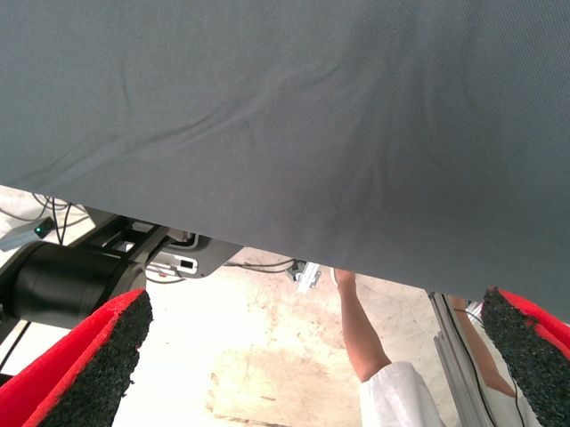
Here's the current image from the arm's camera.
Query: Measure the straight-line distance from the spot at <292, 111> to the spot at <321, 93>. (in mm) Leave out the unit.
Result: 19
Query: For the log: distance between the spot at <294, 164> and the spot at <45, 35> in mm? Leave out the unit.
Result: 157
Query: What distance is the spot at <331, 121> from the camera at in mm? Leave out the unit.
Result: 206
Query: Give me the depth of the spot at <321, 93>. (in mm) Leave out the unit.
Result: 198
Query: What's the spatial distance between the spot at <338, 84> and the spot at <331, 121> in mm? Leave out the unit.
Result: 22
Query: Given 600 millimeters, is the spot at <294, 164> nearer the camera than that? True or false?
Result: True
